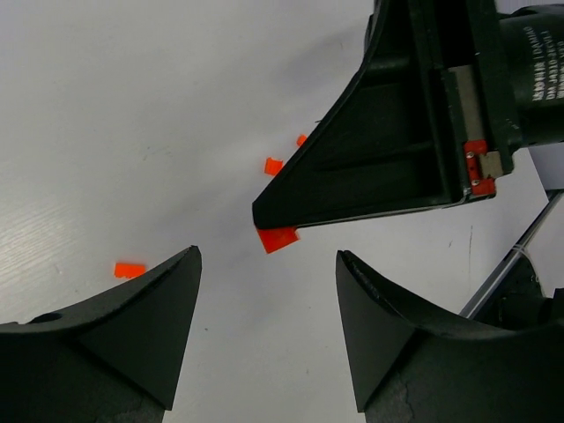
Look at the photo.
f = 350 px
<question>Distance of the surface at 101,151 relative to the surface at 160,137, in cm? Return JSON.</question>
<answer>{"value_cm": 5.2}</answer>
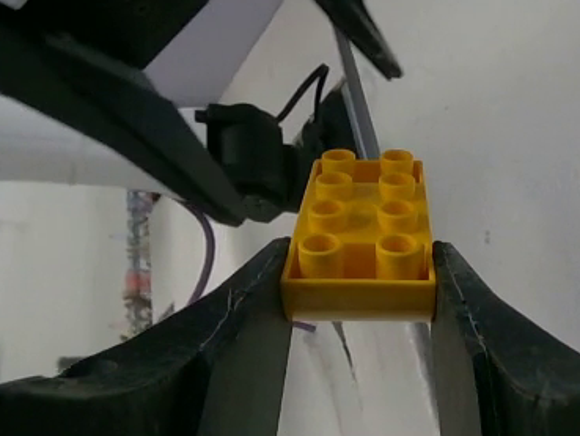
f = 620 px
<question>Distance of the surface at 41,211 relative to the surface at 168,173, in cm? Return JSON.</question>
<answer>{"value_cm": 225.4}</answer>
